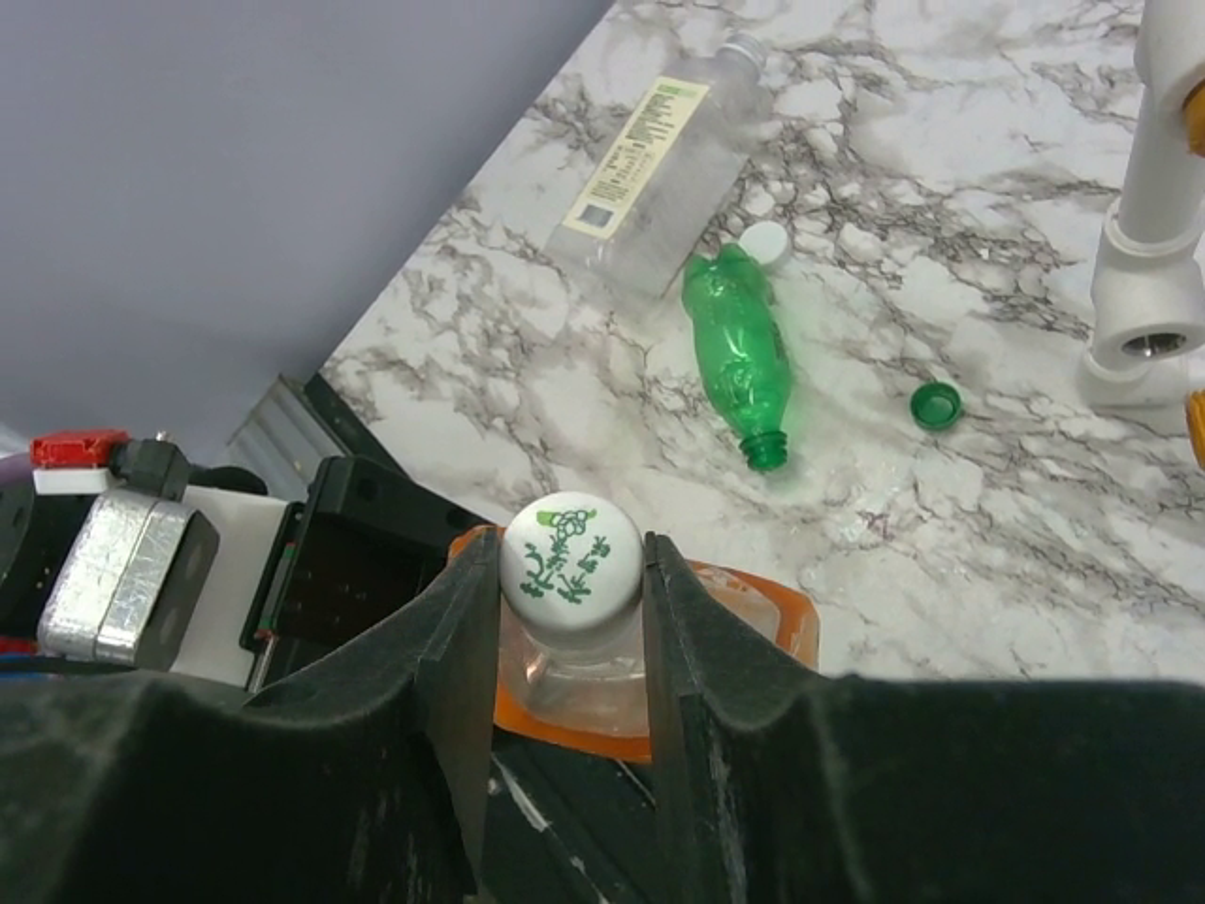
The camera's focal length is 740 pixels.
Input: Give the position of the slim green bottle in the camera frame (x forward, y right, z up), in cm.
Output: (50.7, 8.1, 11.4)
